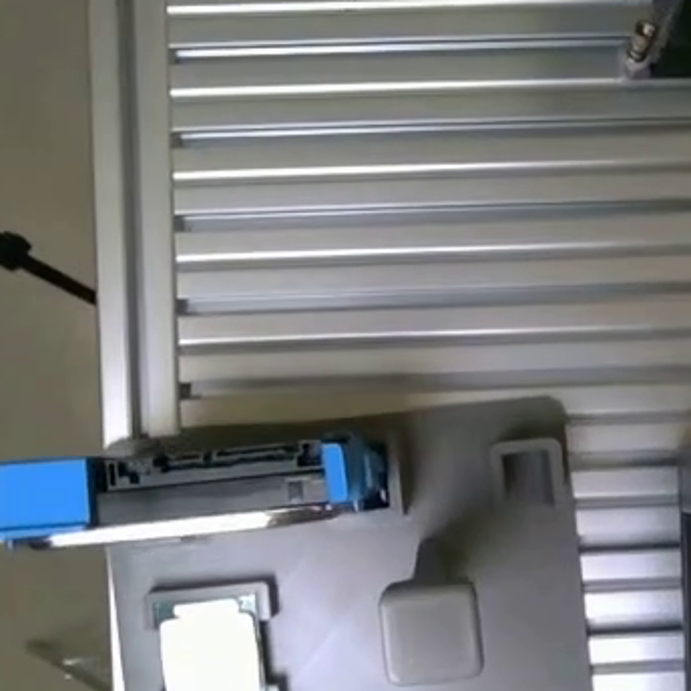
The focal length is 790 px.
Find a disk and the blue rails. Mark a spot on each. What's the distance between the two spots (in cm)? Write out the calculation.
Disk: pixel (203, 489), depth ≈ 22.0 cm
Blue rails: pixel (43, 499), depth ≈ 21.5 cm
Offset in the image plane ≈ 4.3 cm
Depth offset = 22.0 − 21.5 = 0.5 cm
Distance = √(offset in the image plane² + depth offset²) = √(4.3² + 0.5²) = 4.3 cm
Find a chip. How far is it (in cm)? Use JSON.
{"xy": [213, 655], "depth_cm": 35.5}
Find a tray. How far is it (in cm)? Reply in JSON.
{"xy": [444, 507], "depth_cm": 37.1}
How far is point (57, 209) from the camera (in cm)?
122.6
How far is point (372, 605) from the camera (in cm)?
36.9
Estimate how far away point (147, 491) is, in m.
0.22
